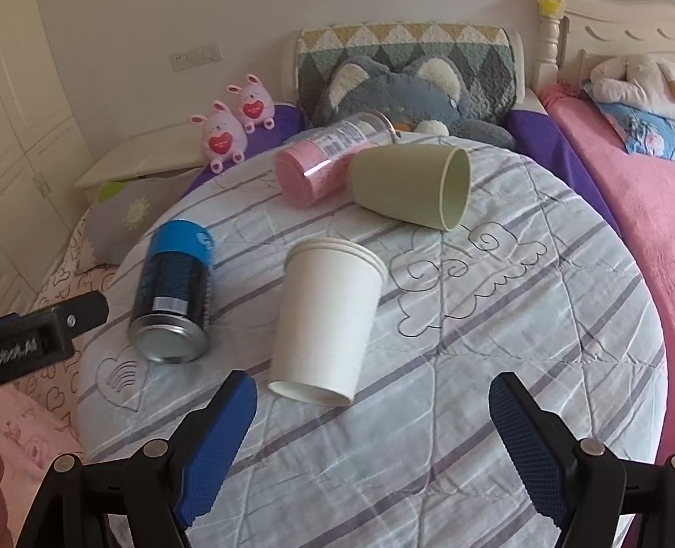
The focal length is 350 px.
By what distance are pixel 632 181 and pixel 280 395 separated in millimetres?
837

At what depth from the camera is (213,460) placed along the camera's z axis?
81mm

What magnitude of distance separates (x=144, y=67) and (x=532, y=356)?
1.777m

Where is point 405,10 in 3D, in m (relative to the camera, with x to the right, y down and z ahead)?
(0.203, -0.891, 0.928)

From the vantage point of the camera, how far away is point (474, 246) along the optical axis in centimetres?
30.1

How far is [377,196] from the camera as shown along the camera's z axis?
0.321m

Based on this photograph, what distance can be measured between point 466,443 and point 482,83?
3.301ft

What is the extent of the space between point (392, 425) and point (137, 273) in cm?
30.8

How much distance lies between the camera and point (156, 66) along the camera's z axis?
1236mm

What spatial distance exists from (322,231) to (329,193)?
60 mm

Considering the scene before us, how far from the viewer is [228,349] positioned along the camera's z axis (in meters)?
0.266

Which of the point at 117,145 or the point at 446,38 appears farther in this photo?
the point at 117,145

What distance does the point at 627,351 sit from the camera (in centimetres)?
19.9

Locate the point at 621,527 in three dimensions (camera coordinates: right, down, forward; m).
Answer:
(0.173, 0.159, 0.121)

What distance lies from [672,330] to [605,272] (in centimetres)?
29.5

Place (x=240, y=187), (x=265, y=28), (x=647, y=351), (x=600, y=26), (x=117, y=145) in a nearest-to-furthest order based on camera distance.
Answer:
(x=647, y=351) < (x=240, y=187) < (x=600, y=26) < (x=265, y=28) < (x=117, y=145)

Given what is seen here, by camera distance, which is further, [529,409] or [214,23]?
[214,23]

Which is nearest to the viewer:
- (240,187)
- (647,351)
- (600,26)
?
(647,351)

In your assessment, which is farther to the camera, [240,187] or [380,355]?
[240,187]

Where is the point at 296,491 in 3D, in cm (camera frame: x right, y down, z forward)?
(-2.8, 13.1, 18.5)

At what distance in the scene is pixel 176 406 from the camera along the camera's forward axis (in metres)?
0.235

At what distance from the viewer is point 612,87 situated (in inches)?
27.36

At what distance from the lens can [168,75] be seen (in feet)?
4.163
